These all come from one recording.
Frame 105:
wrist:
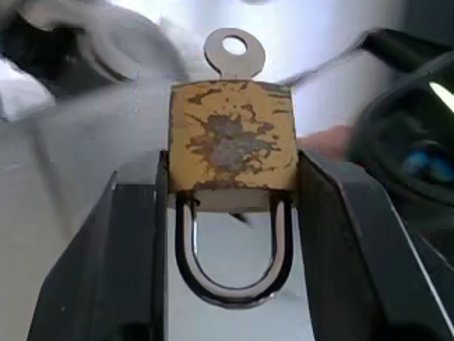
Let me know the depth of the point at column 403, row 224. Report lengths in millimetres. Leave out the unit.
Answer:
77
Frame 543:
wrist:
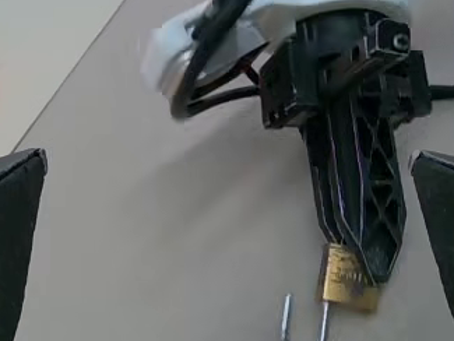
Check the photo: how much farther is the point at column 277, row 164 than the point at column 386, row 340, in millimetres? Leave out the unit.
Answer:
78
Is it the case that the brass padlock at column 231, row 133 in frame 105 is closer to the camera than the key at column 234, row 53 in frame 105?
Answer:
yes
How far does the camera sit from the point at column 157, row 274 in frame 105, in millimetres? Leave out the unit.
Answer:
69
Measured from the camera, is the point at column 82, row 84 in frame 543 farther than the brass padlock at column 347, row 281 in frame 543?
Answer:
yes
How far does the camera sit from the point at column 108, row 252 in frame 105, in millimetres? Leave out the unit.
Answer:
71
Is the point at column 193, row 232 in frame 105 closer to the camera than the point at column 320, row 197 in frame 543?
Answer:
yes
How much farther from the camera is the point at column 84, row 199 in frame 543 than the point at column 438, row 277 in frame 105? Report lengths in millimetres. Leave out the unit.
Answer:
231
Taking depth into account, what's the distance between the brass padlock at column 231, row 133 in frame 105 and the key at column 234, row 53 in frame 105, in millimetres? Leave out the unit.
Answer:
28
